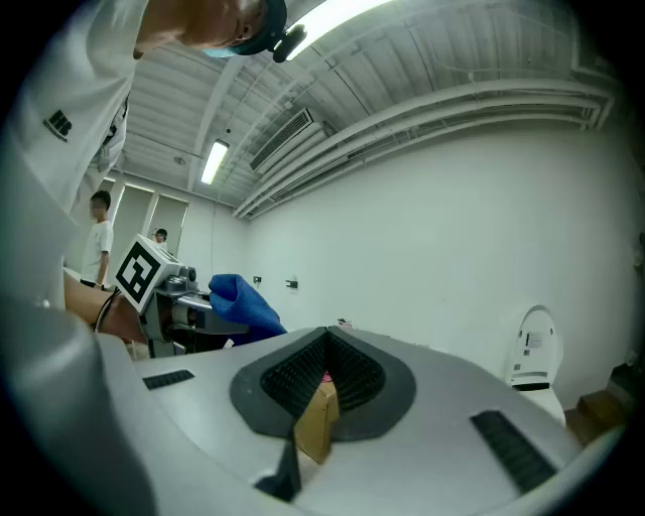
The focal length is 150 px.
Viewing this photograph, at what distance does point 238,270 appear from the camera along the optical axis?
3.522 metres

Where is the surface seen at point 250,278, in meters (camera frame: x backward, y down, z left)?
(-3.238, 0.567, 1.708)

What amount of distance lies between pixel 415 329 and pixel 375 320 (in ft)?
1.203

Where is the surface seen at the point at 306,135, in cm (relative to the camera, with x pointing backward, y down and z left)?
(-148.3, -136.2, 21.2)

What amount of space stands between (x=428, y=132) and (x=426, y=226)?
3.310 feet

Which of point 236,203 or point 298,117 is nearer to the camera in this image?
point 298,117

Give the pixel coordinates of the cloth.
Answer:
(242, 302)

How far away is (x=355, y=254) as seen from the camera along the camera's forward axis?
5.223ft

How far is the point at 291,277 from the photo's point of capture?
2233 mm

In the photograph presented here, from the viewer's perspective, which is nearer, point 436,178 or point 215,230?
point 436,178

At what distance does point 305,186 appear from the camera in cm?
229.3

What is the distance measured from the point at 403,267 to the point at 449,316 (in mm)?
549

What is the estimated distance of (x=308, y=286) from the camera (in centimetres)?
196.1

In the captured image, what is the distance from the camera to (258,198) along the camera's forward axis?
294.7cm

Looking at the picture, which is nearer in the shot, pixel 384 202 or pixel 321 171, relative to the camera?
pixel 384 202

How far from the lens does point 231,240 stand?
3552mm

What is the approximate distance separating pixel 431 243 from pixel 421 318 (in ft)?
2.043

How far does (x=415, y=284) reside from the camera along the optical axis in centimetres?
114.0
